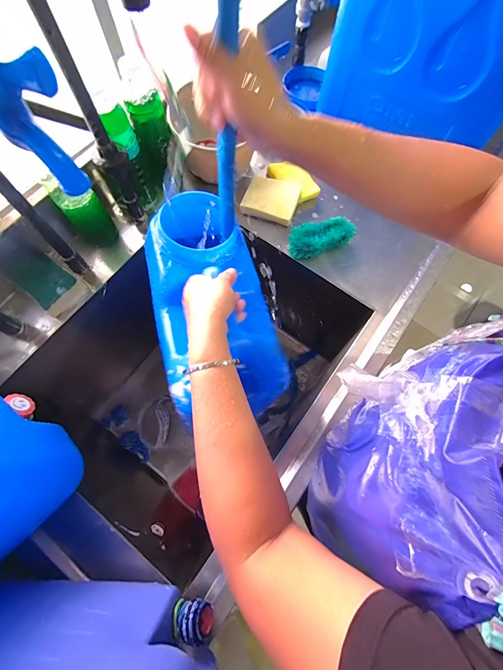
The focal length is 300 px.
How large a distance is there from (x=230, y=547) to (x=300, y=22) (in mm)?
937

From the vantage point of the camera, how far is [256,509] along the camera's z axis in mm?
251

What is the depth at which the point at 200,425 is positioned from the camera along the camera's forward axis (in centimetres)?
28.3

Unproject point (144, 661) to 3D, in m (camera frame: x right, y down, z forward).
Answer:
(-0.093, 0.285, 0.266)

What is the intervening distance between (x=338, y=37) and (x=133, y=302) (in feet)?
2.374

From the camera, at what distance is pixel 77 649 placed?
10.32 inches

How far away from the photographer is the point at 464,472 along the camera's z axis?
0.590ft

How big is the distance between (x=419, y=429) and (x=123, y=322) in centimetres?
81.6

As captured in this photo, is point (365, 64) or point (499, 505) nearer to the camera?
point (499, 505)

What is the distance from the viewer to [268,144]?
0.296 meters

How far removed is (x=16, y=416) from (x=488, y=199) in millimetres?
557

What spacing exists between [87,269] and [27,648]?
501 millimetres

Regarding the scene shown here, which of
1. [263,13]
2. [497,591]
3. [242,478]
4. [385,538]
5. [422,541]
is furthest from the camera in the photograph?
[263,13]

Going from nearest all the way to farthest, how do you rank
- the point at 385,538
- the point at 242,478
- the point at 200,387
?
the point at 385,538
the point at 242,478
the point at 200,387

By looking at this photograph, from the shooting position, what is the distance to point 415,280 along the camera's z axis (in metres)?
0.559

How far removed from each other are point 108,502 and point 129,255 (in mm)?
546

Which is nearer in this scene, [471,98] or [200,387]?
[200,387]

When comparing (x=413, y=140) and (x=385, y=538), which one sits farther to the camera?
(x=413, y=140)

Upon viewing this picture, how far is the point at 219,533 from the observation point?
10.11 inches

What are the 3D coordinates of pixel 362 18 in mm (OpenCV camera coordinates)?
(169, -482, 463)

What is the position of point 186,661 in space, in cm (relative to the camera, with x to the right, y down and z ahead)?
(-5.9, 29.6, 27.7)

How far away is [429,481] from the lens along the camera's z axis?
203 millimetres

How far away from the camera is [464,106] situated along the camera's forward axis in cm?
48.0
